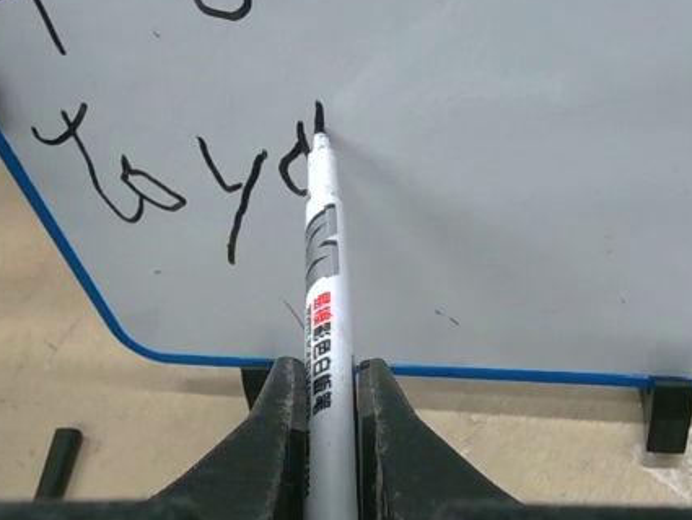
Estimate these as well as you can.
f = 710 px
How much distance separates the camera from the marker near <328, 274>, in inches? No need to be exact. 6 inches
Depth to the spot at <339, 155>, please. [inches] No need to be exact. 8 inches
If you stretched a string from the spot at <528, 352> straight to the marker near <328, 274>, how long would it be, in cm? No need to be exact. 12 centimeters
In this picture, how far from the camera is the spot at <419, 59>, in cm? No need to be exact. 18 centimeters
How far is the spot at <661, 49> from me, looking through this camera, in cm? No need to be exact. 17 centimeters
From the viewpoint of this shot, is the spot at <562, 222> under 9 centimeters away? no
